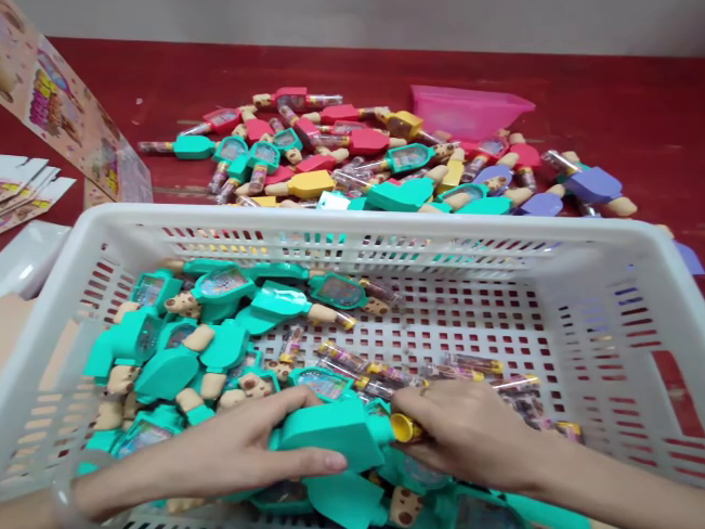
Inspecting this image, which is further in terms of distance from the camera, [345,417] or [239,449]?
[345,417]

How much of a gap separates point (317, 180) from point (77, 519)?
55.7cm

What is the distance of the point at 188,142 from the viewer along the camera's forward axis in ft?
1.993

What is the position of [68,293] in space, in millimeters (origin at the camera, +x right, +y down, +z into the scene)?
(-280, 37, 295)

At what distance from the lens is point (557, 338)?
19.86 inches

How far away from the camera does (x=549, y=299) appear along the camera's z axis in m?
0.526

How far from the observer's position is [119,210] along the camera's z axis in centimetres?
34.2

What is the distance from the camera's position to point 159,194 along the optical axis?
0.575 meters

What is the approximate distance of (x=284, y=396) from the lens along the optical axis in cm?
24.1

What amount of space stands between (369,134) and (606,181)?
0.398m

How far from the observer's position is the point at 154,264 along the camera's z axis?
0.443 metres

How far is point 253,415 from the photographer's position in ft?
0.718

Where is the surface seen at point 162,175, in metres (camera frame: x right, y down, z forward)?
(-0.357, -0.221, 0.600)

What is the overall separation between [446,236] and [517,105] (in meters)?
0.441

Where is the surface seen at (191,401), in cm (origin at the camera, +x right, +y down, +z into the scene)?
(-18.6, 20.9, 36.1)

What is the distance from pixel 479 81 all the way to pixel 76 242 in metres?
0.882

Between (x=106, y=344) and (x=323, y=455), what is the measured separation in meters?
0.284

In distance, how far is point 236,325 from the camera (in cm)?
42.5

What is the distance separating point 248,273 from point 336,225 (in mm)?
147
